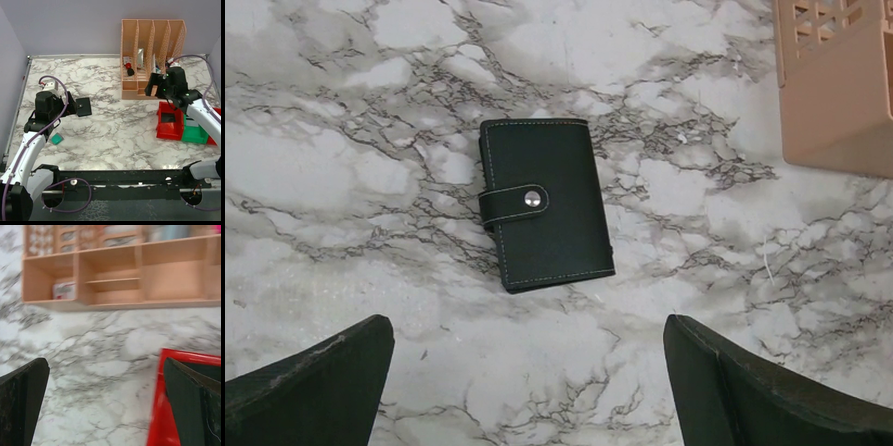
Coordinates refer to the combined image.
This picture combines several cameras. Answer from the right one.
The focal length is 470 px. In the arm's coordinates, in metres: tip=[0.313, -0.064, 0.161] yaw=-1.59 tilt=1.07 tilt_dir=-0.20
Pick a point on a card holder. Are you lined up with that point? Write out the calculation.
Card holder: pixel (549, 212)
Spot straight below the gripper: (464, 337)
Error right in the image: about 0.048 m
Error up in the image: about 0.077 m
Image right, in the arm's axes = (cos(yaw), sin(yaw)) = (cos(-1.59), sin(-1.59)) = (-0.019, -1.000)
Image up, in the arm's axes = (-sin(yaw), cos(yaw)) = (1.000, -0.019)
Move = error right * image right + error up * image up = 0.048 * (-0.019, -1.000) + 0.077 * (1.000, -0.019) = (0.076, -0.049) m
Target = tip + move = (0.313, -0.064) + (0.076, -0.049) = (0.389, -0.113) m
Length of the move = sqrt(0.076^2 + (-0.049)^2) = 0.090 m
Lined up (within 0.02 m)? 0.090 >= 0.02, so no
